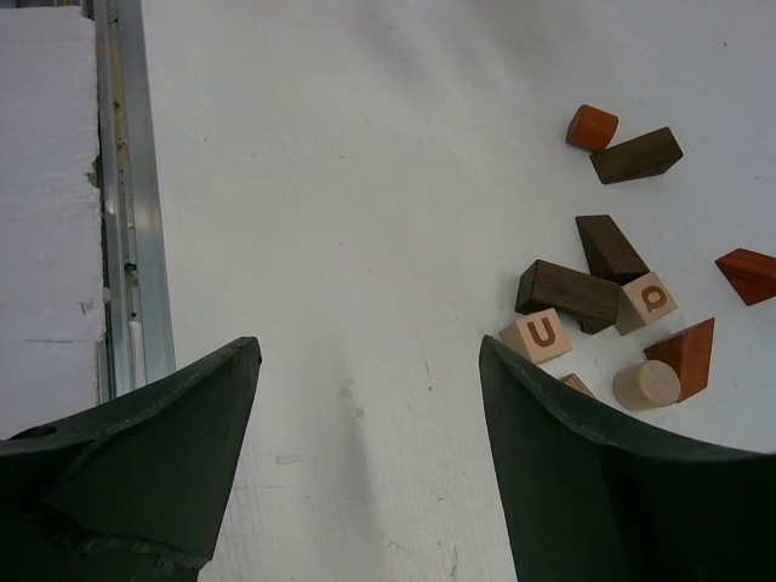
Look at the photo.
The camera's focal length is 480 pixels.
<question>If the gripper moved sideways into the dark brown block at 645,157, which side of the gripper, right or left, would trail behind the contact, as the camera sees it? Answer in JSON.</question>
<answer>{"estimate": "left"}</answer>
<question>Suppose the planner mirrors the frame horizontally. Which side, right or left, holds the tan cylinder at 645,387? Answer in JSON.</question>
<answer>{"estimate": "left"}</answer>
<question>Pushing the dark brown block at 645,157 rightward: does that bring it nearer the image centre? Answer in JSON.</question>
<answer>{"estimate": "no"}</answer>
